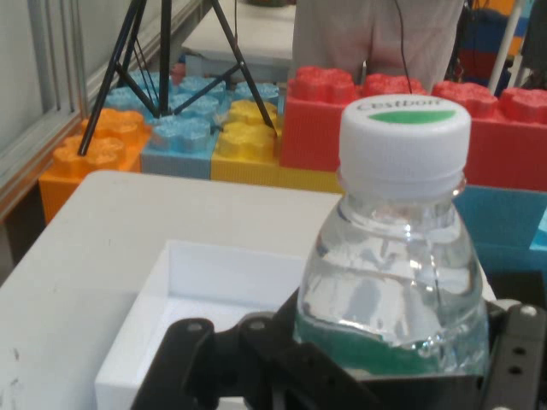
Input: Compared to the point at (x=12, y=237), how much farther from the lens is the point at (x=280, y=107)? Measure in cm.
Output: roughly 30 cm
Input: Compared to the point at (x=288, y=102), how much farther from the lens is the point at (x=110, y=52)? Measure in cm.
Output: roughly 45 cm
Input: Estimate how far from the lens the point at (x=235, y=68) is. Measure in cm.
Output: roughly 116 cm
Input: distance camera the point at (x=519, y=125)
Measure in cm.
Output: roughly 106 cm
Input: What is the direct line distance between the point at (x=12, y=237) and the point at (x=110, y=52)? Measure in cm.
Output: roughly 65 cm
